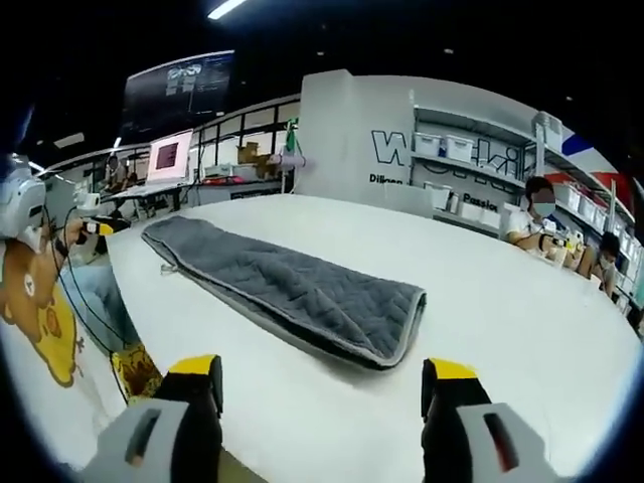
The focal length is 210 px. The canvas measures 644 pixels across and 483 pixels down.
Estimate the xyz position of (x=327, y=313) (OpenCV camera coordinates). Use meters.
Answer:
(0.004, 0.059, 0.226)

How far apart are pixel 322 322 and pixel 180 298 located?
20.2 cm

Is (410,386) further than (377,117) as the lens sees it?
No

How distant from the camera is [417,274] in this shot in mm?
384

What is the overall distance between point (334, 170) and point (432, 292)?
2840mm

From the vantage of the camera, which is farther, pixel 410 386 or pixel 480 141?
pixel 480 141

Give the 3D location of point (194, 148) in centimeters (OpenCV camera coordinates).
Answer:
(-376.6, -324.7, 472.7)

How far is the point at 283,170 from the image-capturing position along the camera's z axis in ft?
8.629

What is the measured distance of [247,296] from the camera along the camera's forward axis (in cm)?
25.1

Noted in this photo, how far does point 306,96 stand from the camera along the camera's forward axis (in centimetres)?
252.1

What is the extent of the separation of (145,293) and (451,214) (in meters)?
2.292

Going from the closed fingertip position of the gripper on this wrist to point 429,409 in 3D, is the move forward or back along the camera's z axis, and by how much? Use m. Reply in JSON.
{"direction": "back", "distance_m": 0.060}

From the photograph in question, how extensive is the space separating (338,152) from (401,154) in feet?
2.902

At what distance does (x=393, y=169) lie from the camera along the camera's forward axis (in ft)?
8.229

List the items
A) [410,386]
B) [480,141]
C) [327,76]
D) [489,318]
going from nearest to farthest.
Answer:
[410,386]
[489,318]
[480,141]
[327,76]

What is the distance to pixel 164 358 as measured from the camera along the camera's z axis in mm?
149

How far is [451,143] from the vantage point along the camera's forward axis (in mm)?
1530

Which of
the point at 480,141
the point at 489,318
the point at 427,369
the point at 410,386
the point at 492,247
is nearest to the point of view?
the point at 427,369

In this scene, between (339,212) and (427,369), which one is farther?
(339,212)

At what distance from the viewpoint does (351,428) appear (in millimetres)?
121

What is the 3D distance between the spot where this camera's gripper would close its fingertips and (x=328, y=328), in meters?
0.082

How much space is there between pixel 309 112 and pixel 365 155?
1.118 m

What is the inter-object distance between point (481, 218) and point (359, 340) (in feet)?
7.350

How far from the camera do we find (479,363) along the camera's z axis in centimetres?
17.1

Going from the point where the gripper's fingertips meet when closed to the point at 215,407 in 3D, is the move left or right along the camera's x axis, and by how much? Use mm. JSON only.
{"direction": "left", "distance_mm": 58}

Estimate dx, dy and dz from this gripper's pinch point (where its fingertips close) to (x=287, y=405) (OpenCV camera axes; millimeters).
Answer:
(-40, 60, 10)

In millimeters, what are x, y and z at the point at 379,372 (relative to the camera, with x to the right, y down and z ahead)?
(53, 107, 174)
